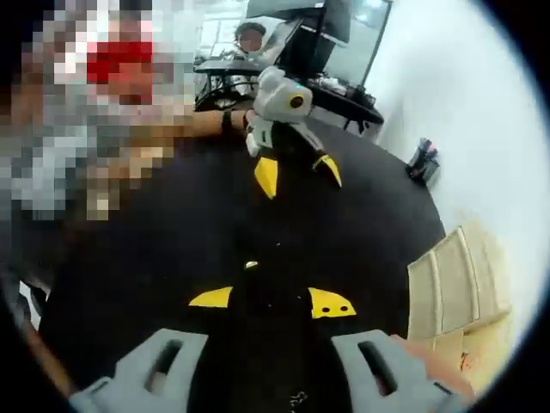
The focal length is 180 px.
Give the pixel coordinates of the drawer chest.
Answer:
(449,277)

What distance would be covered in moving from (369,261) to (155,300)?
0.913 ft

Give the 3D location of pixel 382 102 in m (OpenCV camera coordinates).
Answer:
(0.836, -0.789, 1.040)

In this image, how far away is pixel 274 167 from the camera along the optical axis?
224 mm

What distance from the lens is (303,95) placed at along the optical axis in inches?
8.74

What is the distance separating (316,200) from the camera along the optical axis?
0.286 metres

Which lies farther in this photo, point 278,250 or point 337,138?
point 337,138

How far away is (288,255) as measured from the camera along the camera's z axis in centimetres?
21.3

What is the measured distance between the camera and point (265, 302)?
0.564ft

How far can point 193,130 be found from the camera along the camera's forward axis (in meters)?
0.327

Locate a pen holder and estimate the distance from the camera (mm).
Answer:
(421, 157), 414 mm

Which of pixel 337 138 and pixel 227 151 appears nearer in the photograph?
pixel 227 151

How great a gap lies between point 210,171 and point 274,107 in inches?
5.52

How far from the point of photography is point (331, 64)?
167.3 centimetres

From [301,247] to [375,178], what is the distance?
0.286 m

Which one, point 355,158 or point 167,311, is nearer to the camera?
point 167,311

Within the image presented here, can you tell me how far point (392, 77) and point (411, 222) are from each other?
4.260 ft

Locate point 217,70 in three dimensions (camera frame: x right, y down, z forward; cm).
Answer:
(-17.4, -42.6, 43.5)

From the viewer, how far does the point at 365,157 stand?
44.3 cm
